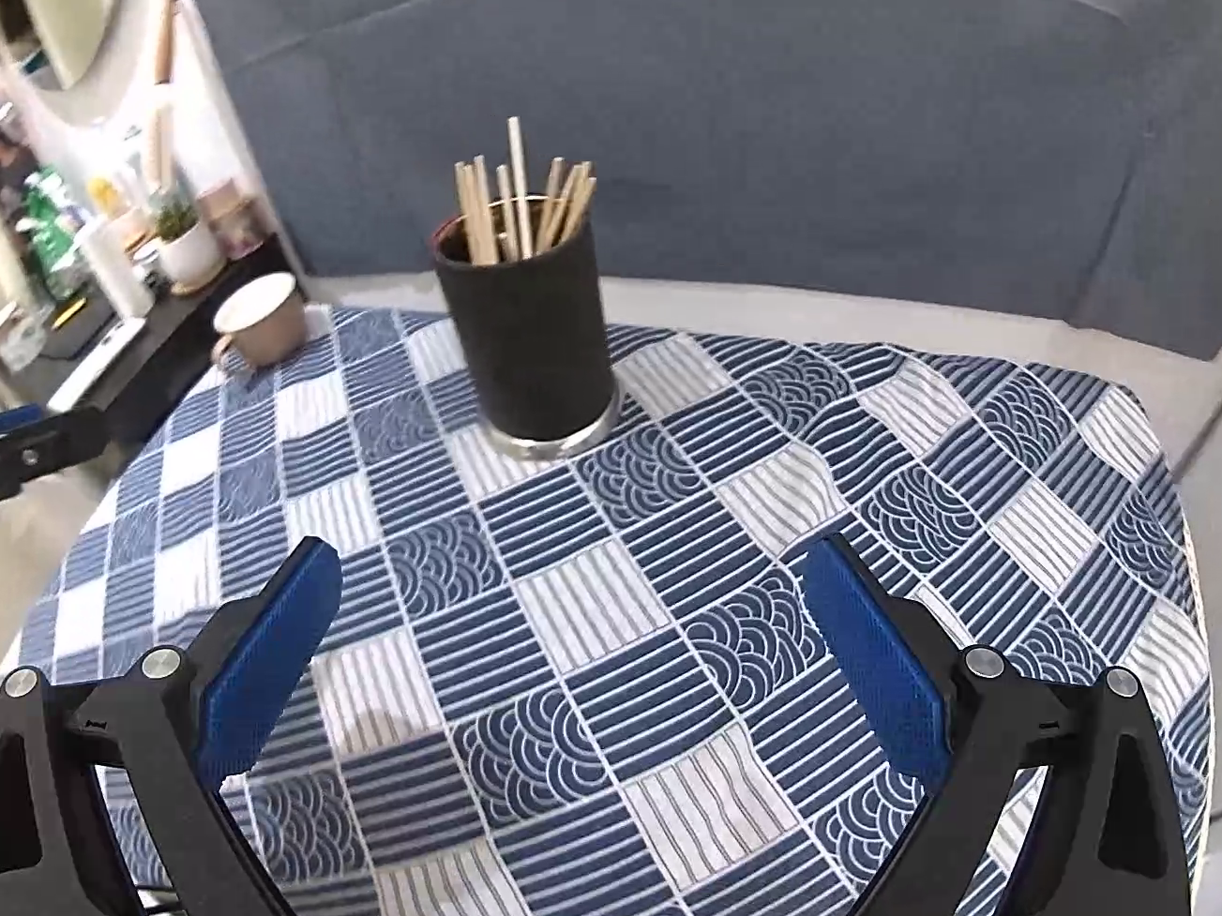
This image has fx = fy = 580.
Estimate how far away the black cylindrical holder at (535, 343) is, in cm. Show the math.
Real size ≈ 9.8 cm
Edges: (461, 345), (604, 321)
Size in the image = √((604 − 461)² + (345 − 321)²) = 145 px
Depth = focal length × real size ÷ size in the image = 580 × 9.8 ÷ 145 = 39.2 cm
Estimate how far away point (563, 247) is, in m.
0.336
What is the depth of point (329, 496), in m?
0.433
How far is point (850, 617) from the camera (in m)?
0.091
